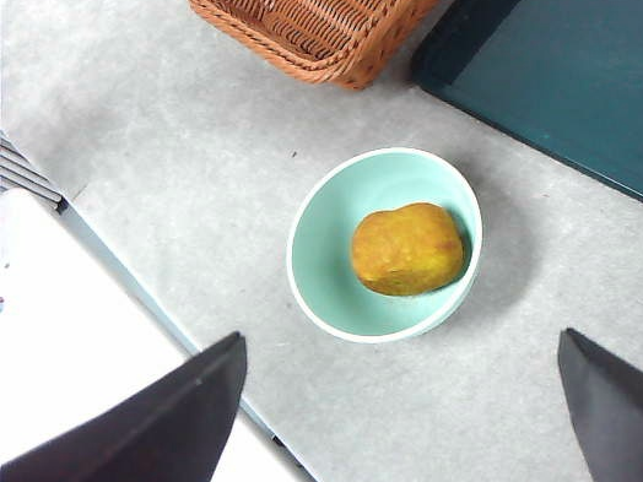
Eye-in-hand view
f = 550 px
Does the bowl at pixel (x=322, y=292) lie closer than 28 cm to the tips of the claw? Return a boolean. True
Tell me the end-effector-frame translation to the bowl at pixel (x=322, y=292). 4.8 cm left / 8.9 cm down / 18.5 cm forward.
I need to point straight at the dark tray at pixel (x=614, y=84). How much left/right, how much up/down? 14.0 cm right / 2.0 cm up.
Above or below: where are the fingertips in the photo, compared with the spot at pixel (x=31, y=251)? Below.
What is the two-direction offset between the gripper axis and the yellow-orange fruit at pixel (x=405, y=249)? 0.1 cm right / 6.3 cm down.
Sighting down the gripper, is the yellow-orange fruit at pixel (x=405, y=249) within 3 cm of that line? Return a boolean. False
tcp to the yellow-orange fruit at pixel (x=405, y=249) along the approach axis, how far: 18.8 cm.
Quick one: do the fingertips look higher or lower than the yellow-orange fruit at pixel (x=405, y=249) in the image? Lower.
